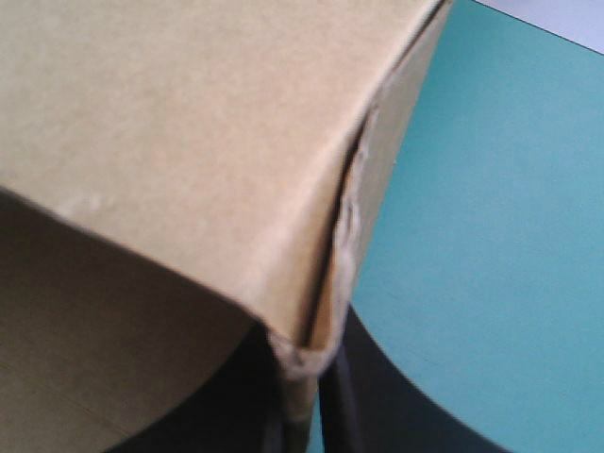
Question: Tell me the distance from the camera to the point at (488, 52). (Unit: millimeters)
Answer: 376

Question: in the picture how much farther away the point at (474, 143) is than the point at (542, 402)
(Unit: millimeters)
Answer: 86

Question: please estimate depth for the point at (474, 41)
(Unit: millimeters)
Answer: 384

Question: What's the length of the vector from the point at (488, 52) to the point at (474, 41), in millimeters?
Answer: 16

Question: Measure how far the point at (474, 143) and the point at (542, 402) are from each other. (Unit: millimeters)
Answer: 168

Question: Distance, the point at (573, 381) to the point at (427, 148), in millimeters?
Answer: 163

Question: Do you think the point at (427, 148) or the point at (458, 46) is closer to the camera?
Answer: point at (427, 148)

